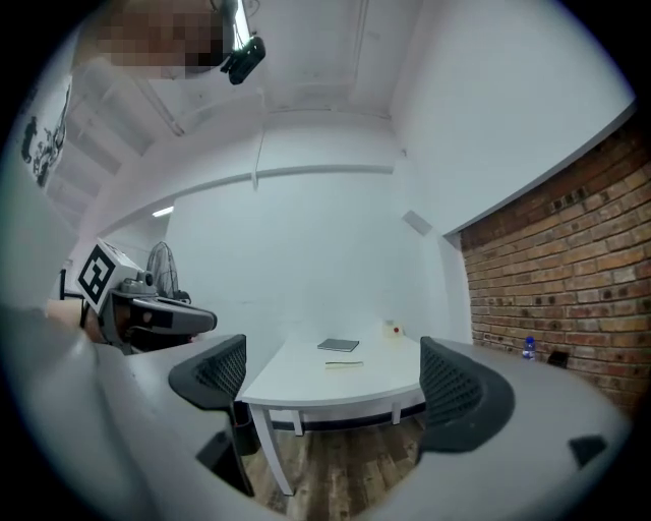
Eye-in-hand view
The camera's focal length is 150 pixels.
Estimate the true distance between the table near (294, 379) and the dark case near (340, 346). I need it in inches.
roughly 15.4 in
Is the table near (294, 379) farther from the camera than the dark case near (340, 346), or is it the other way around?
the dark case
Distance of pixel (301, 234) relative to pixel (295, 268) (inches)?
roughly 10.9 in
